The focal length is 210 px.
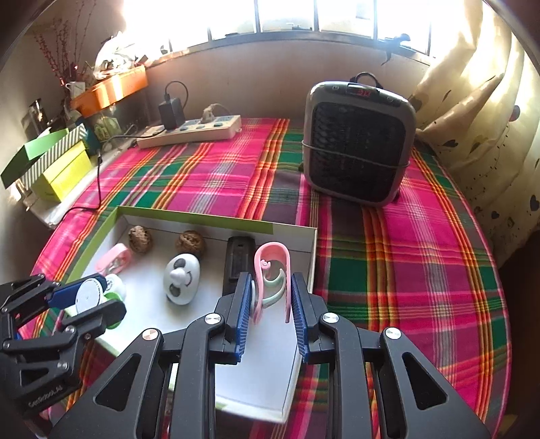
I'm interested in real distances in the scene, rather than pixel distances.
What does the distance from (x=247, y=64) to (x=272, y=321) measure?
0.54 metres

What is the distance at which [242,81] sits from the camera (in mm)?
438

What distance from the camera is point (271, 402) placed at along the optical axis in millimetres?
109

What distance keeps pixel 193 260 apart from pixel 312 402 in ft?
0.49

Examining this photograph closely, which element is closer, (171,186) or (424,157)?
(171,186)

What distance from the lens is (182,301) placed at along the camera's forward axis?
15.7 centimetres

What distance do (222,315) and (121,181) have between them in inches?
14.76

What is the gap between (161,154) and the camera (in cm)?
37.1

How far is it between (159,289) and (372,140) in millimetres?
249

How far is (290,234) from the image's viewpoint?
0.18 m

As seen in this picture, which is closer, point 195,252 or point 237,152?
point 195,252

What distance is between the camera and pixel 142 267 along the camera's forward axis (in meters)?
0.19

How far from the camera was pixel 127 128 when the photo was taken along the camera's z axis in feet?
1.55

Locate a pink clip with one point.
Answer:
(271, 266)

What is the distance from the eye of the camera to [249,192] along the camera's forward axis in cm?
25.9

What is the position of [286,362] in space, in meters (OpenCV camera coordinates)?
(0.014, 0.100, 0.129)

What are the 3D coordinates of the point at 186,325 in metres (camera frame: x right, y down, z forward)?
(-0.069, 0.083, 0.152)

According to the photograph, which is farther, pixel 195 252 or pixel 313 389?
pixel 195 252
